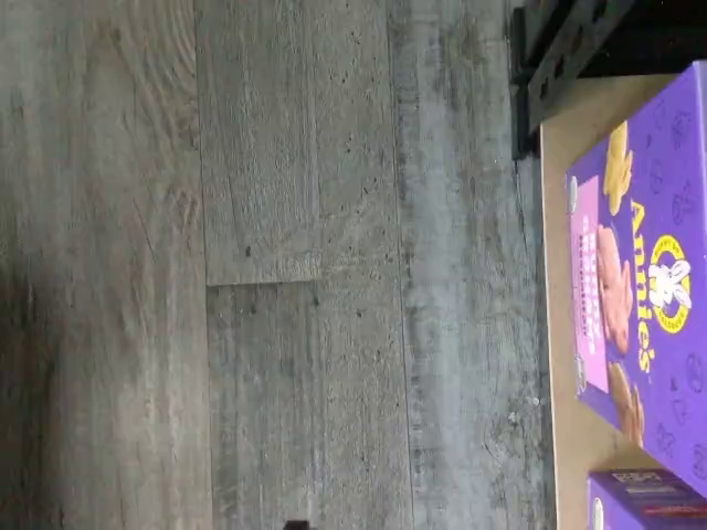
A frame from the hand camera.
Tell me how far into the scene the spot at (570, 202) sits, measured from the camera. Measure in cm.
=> It's about 38.5 centimeters away.
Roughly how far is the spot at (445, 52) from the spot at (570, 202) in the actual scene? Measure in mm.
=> About 166 millimeters, straight-line.
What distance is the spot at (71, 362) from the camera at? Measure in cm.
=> The depth is 48.5 centimeters.
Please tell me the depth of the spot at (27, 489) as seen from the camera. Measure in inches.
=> Approximately 18.9 inches.
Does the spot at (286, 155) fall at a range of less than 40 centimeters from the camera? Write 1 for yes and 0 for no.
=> 0
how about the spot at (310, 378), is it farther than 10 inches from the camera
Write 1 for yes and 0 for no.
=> 1
